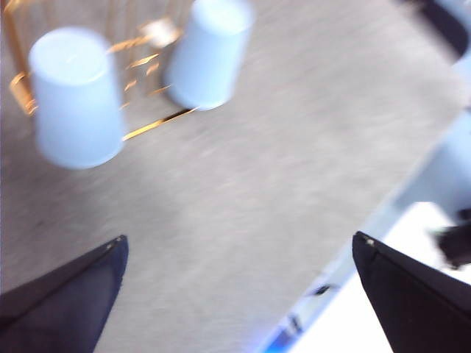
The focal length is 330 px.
> Could you tell me the side and height adjustment to line the gripper up with the pale blue ribbed cup at (79, 115)? Answer in a sentence.
Lining up the fingers on the pale blue ribbed cup at (79, 115) means moving them 141 mm left and 19 mm up.
> Tell me the along-axis distance from the gripper's tips to the pale blue ribbed cup at (79, 115). Answer in a sentence.
Along the gripper's pointing direction, the pale blue ribbed cup at (79, 115) lies ahead of the fingertips by 177 mm.
